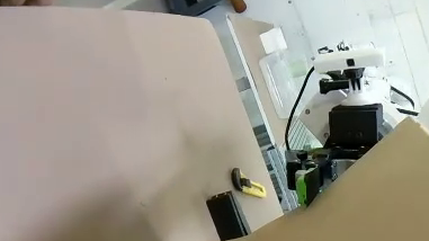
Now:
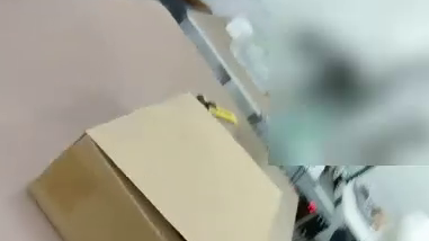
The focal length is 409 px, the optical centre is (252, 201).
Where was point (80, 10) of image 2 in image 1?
[117, 44]
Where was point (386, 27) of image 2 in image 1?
[417, 72]
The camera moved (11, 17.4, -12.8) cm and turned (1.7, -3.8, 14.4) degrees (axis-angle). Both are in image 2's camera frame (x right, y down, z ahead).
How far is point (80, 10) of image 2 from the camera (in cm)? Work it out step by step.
Match in image 1: (117, 44)
Lens distortion: too large to triangulate
Depth ~ 54.3 cm
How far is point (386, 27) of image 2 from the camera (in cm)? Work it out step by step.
Match in image 1: (417, 72)
Lens distortion: too large to triangulate
Depth ~ 294.8 cm
